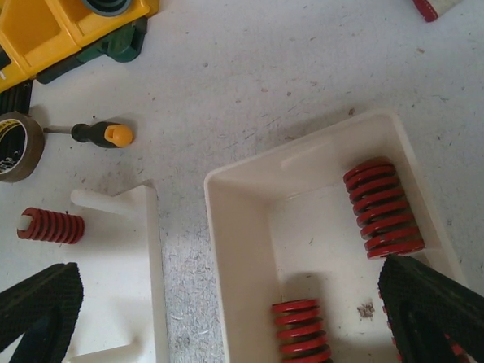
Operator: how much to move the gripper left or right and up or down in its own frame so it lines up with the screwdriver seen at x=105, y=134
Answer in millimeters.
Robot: It's 125 millimeters left and 44 millimeters down.
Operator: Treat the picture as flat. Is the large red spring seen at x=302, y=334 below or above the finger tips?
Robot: In the picture, the large red spring seen at x=302, y=334 is below the finger tips.
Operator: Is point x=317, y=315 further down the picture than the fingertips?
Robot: Yes.
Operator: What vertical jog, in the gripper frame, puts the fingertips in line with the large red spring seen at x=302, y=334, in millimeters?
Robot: The gripper should go 90 millimeters down.
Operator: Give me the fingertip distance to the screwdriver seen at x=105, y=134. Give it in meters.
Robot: Distance is 0.266 meters.
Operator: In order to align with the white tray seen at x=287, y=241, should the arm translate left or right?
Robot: Easy: right.
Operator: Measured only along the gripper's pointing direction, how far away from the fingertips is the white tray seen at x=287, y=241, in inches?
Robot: About 4.1 inches.
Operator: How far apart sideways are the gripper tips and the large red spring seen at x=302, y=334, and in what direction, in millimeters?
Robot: Around 43 millimeters right.
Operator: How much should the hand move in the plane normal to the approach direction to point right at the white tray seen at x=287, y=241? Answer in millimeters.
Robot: Move the gripper 44 millimeters right and 75 millimeters down.
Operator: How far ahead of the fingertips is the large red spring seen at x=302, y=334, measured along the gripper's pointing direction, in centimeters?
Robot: 4.4 centimeters more.
